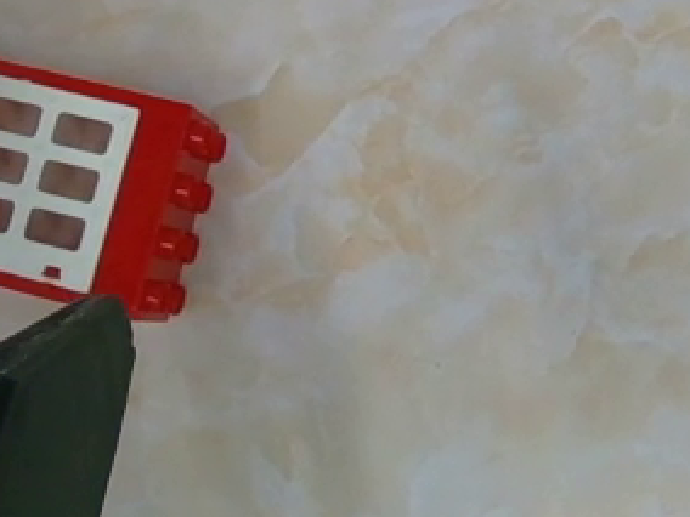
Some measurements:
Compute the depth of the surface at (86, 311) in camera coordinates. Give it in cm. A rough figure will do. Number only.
14
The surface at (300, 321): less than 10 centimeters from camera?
No.
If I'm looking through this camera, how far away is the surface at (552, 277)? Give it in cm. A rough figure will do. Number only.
31
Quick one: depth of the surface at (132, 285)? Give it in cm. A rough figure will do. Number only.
30
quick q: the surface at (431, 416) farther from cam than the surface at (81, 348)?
Yes.
